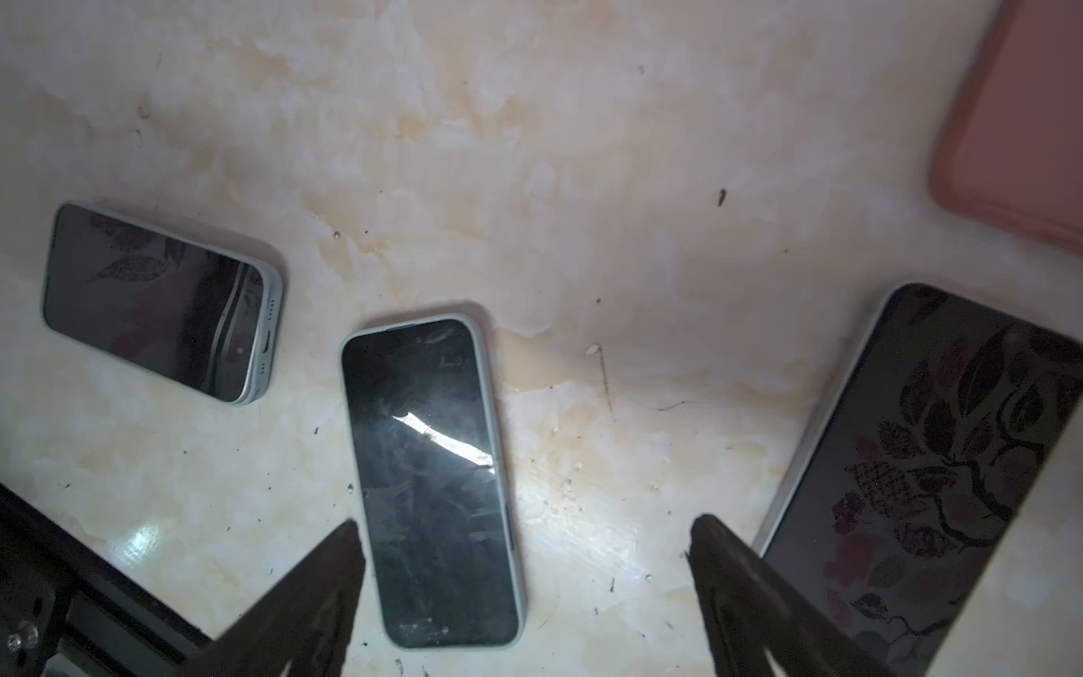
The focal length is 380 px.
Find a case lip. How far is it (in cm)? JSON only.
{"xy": [520, 598], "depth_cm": 18.0}
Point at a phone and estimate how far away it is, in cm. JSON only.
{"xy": [163, 299], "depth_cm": 20.5}
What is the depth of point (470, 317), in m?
0.184
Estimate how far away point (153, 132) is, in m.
0.219
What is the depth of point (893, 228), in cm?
15.6
